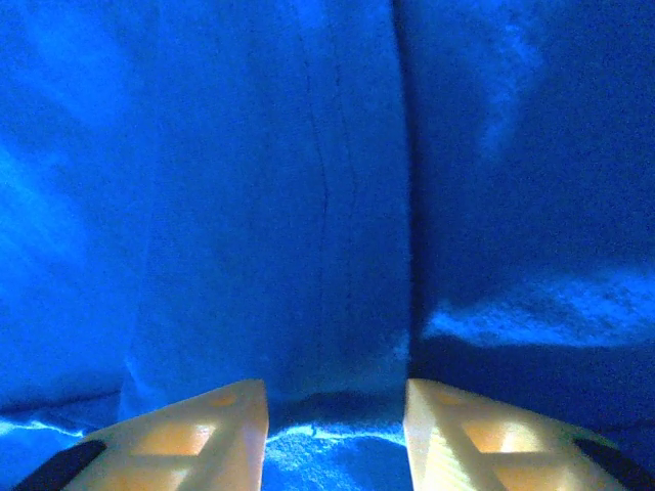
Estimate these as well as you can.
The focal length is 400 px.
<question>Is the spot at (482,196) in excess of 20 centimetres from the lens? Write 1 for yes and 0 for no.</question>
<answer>0</answer>
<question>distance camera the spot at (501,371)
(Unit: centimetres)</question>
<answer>About 8.7 centimetres</answer>
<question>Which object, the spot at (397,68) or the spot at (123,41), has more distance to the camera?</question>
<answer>The spot at (123,41)</answer>
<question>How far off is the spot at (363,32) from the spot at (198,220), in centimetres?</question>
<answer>About 6.3 centimetres</answer>
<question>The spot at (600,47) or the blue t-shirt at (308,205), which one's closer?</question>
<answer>The spot at (600,47)</answer>
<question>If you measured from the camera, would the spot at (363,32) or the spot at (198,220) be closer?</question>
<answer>The spot at (363,32)</answer>
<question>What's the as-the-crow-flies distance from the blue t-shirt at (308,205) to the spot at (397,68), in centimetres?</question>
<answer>About 3.5 centimetres</answer>
